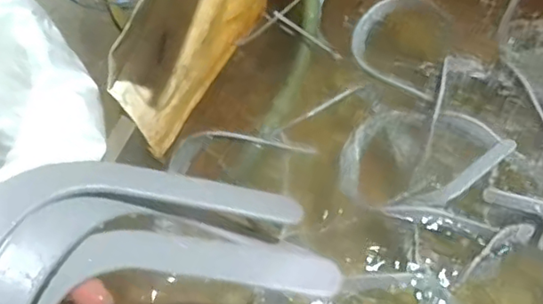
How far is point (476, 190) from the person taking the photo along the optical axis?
0.716 m

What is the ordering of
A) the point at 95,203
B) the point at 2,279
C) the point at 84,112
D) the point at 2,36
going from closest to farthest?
the point at 2,279
the point at 95,203
the point at 84,112
the point at 2,36

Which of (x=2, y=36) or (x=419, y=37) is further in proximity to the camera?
(x=419, y=37)

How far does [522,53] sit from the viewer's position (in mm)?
807

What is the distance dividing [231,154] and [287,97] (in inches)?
4.50

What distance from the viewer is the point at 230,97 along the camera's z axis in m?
0.882

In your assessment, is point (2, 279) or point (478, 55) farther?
point (478, 55)

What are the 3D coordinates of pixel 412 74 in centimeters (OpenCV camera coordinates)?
(19.2, -10.6, 80.8)

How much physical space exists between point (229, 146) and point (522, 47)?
1.378ft

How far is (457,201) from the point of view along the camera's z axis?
700 millimetres

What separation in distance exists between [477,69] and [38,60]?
1.797 ft

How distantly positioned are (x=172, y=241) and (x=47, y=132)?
328 mm

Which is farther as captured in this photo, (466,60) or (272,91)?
(272,91)

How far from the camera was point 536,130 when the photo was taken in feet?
2.506

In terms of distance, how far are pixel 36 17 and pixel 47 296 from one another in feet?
1.417

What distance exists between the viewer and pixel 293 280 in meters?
0.307

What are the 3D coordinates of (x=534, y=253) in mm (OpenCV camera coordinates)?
(311, 120, 705)

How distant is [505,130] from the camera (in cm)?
76.2

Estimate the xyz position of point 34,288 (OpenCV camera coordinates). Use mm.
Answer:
(-114, 66, 281)

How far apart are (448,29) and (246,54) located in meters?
0.293

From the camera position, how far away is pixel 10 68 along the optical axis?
69.6cm

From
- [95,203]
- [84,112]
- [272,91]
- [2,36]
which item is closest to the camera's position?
[95,203]

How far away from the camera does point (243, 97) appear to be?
0.887 m
